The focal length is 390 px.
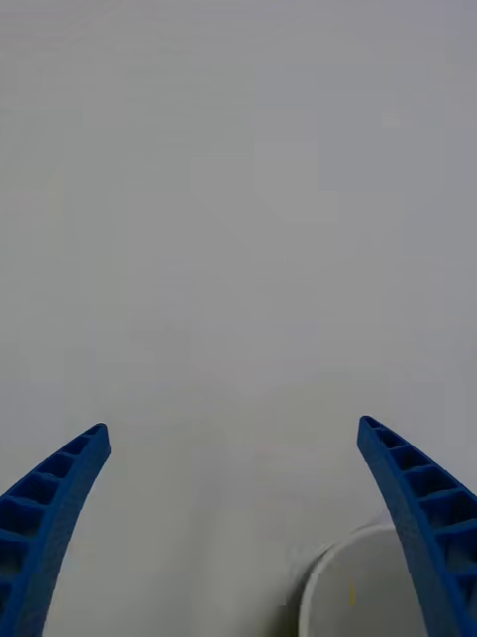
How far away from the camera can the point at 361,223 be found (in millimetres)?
294

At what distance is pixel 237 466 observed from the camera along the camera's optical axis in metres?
0.254

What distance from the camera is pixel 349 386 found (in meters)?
0.295

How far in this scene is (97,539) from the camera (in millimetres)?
218

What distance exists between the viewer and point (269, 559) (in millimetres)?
279

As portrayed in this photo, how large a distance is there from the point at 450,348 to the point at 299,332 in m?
0.167

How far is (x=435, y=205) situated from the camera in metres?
0.324

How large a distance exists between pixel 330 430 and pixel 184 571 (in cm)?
13.6

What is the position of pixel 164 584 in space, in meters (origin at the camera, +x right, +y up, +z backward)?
(-0.044, -0.159, -0.234)

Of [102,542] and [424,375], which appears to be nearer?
[102,542]

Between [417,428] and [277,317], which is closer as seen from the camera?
[277,317]

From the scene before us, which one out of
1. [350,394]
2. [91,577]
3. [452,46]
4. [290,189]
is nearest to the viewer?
[91,577]

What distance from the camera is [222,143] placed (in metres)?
0.245

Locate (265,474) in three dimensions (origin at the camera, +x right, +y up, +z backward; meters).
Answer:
(0.019, -0.104, -0.264)

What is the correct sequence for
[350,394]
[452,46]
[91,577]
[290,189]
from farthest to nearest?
[452,46]
[350,394]
[290,189]
[91,577]

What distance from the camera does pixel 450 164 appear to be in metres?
0.331

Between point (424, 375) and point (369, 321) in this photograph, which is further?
point (424, 375)

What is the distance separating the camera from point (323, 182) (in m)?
0.279

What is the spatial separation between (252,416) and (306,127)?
7.94 inches

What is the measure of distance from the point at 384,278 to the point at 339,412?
0.358ft

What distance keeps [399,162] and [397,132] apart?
0.023 metres

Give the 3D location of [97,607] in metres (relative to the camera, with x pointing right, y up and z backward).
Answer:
(-0.078, -0.161, -0.217)

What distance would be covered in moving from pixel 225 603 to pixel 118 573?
87mm
